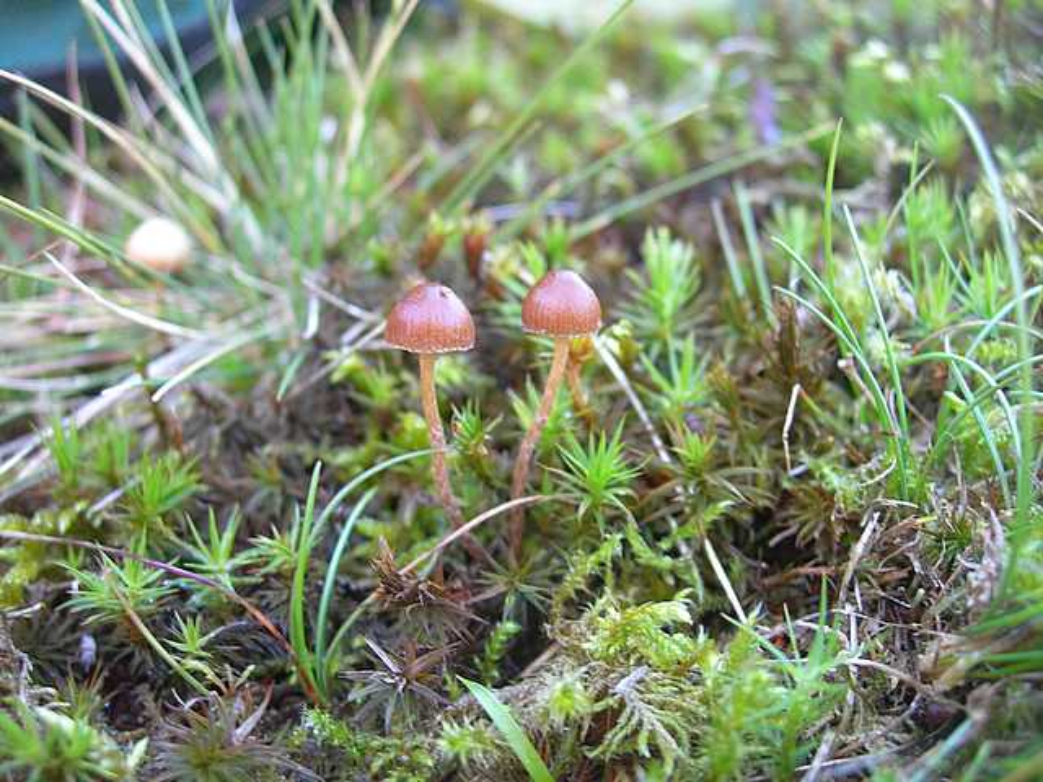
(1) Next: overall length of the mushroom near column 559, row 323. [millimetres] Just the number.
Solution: 36
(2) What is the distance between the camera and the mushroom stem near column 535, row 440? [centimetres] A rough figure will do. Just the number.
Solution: 18
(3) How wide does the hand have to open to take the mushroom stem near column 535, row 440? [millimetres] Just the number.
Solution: 2
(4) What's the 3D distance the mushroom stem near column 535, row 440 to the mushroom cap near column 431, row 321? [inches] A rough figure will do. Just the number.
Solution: 1
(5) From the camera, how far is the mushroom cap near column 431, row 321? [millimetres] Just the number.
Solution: 162
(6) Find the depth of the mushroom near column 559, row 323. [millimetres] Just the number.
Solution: 164
